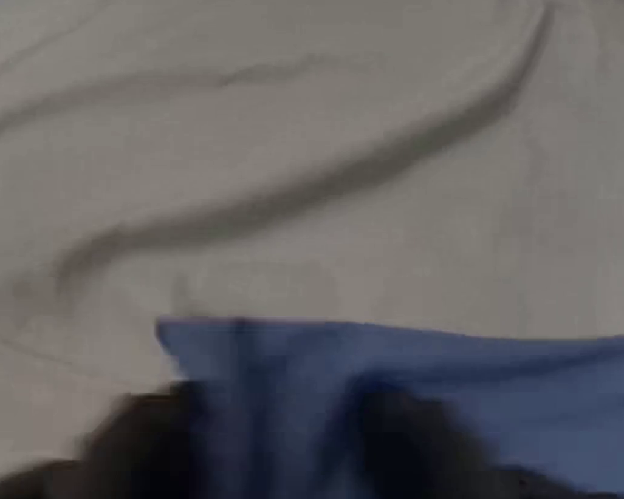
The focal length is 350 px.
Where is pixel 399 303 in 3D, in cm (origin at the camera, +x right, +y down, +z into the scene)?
(3.1, 1.9, 12.1)

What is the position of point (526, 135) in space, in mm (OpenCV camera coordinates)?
(126, -65, 170)

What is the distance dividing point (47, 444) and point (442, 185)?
19.2 centimetres

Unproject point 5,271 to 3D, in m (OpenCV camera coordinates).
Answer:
(-0.139, 0.011, 0.115)

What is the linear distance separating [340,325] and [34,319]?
0.398 ft

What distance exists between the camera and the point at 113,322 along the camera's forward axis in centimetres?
11.1

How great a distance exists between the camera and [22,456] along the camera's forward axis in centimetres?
8.2

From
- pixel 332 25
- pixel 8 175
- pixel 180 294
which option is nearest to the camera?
pixel 180 294

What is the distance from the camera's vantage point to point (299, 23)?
0.700 feet

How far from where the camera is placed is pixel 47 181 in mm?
140

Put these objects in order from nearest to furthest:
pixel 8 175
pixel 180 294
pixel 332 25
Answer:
1. pixel 180 294
2. pixel 8 175
3. pixel 332 25

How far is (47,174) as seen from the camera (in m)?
0.142

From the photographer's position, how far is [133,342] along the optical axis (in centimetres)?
10.8

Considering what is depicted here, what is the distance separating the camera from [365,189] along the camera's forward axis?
0.143 meters

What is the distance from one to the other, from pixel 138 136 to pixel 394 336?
15.0cm

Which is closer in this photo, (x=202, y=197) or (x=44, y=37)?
(x=202, y=197)

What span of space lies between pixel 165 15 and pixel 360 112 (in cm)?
20.0

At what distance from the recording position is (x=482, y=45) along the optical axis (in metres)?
0.214

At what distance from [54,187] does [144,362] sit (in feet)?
0.342

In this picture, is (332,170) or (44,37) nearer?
(332,170)

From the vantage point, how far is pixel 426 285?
0.408 feet

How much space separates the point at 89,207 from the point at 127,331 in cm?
6.3

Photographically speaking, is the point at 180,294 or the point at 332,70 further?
the point at 332,70
